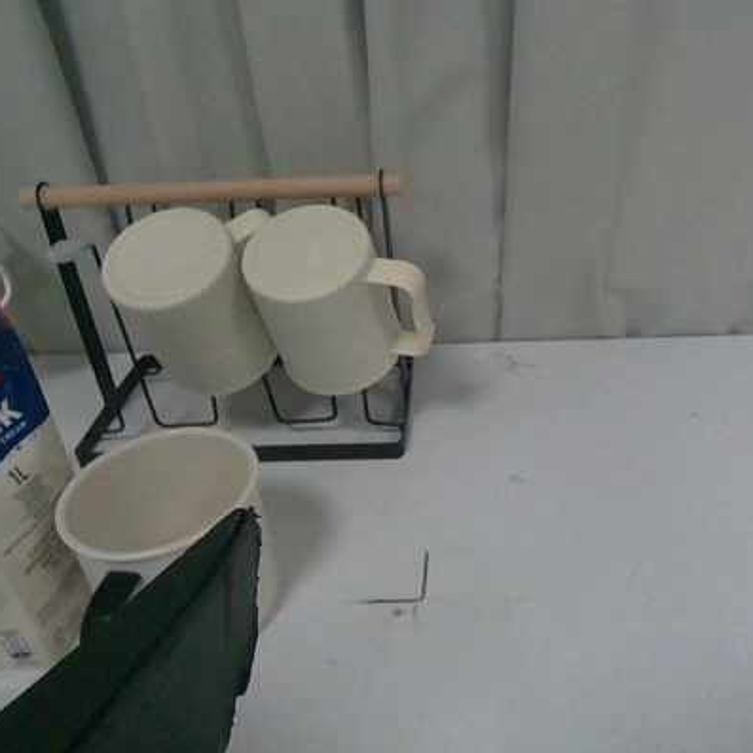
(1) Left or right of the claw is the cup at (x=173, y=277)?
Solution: left
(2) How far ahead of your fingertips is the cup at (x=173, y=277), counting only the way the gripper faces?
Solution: roughly 0.304 m
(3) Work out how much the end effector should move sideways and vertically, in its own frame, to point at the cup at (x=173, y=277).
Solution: left 0.177 m; down 0.109 m
